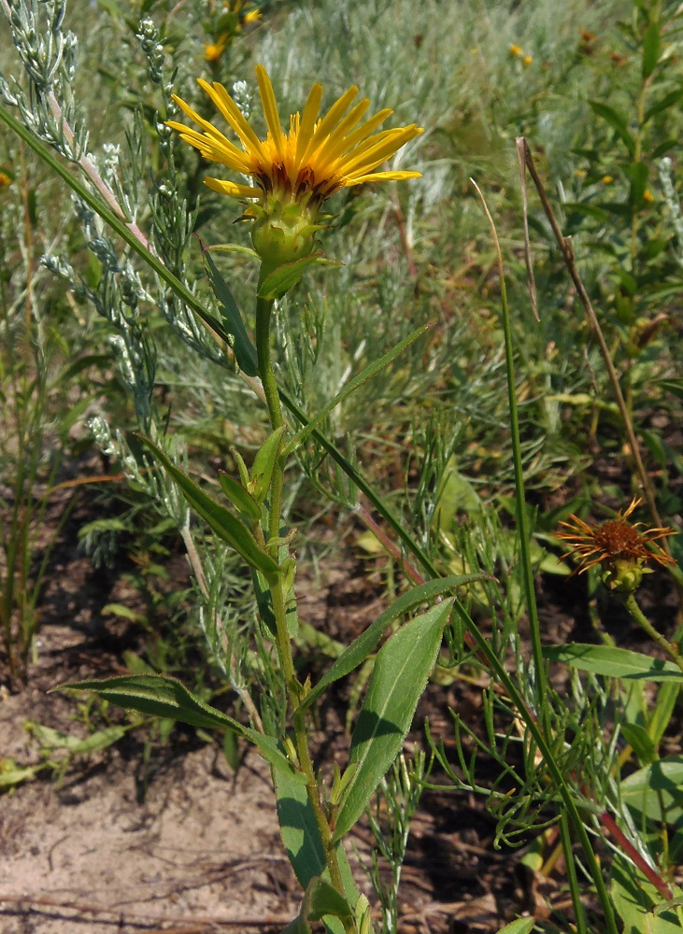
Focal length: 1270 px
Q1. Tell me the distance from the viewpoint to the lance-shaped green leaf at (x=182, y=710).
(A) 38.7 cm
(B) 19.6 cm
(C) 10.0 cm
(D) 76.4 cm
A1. (B) 19.6 cm

